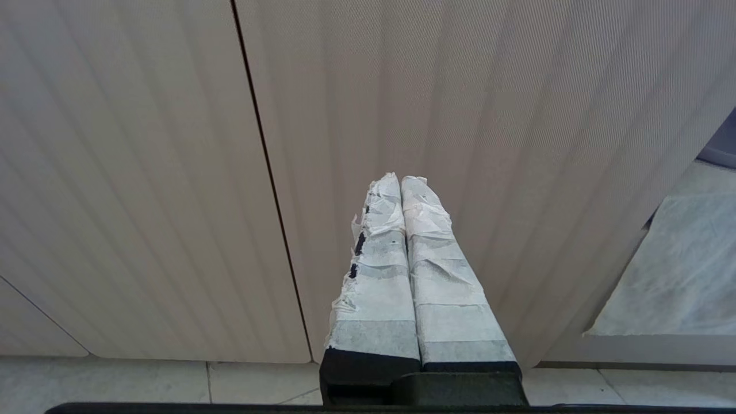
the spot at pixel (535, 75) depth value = 30 centimetres.
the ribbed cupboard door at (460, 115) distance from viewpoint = 33 centimetres.
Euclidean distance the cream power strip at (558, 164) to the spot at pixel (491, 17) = Not visible.
